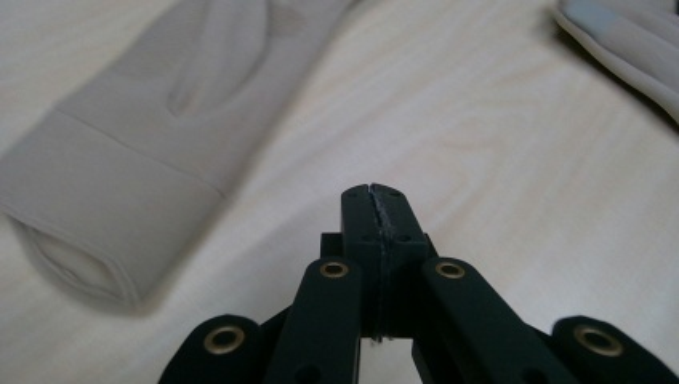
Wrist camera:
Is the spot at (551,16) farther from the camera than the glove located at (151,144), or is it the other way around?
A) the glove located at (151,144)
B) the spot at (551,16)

B

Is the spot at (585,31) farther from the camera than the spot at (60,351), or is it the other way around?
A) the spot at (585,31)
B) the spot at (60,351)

A

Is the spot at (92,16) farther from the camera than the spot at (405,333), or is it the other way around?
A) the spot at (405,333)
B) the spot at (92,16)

B

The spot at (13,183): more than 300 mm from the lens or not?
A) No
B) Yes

A

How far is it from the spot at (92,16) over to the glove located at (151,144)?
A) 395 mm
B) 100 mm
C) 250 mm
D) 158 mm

B

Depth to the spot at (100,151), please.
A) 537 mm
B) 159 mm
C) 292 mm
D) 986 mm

B

